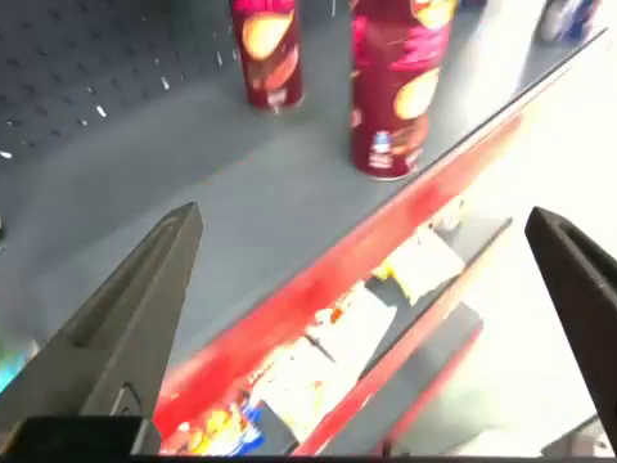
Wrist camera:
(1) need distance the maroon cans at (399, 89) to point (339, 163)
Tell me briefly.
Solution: approx 10.1 cm
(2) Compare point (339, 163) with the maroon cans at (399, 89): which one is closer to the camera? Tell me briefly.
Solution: The maroon cans at (399, 89), by the look of it.
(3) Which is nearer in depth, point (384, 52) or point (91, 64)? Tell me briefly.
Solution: Going with point (384, 52).
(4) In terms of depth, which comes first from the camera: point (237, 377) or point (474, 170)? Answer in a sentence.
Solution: Point (237, 377) is nearer the lens.
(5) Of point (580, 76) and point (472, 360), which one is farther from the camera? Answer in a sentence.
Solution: Point (472, 360), it's more distant.
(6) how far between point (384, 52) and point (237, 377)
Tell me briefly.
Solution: Roughly 26.1 cm.
